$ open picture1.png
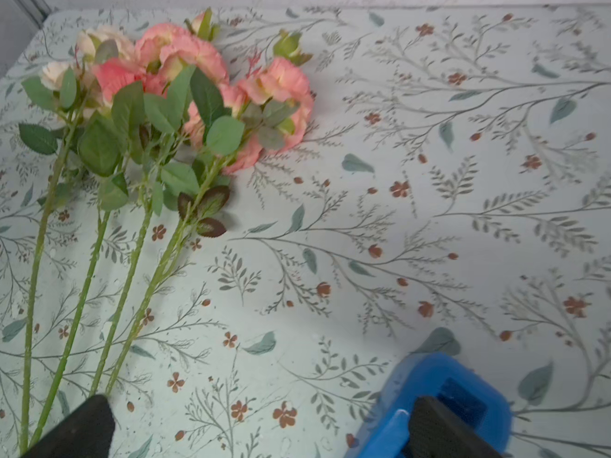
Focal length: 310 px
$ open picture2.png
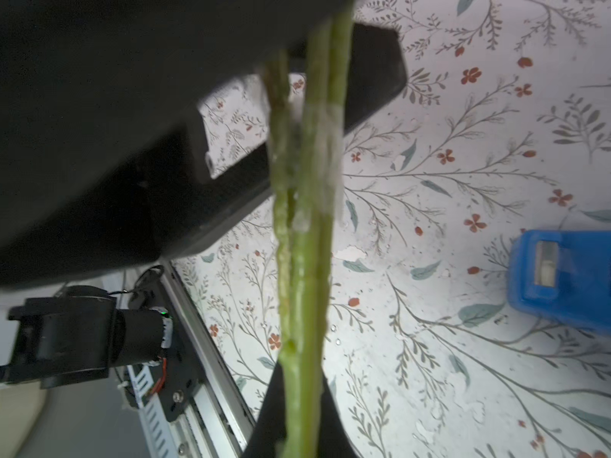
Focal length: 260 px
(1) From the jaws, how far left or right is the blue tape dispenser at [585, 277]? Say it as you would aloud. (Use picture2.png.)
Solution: right by one hundred sixty-five millimetres
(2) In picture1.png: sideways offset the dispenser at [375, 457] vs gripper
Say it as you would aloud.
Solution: right by sixty-six millimetres
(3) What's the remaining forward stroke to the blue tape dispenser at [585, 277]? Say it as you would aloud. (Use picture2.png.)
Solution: fifty-eight millimetres
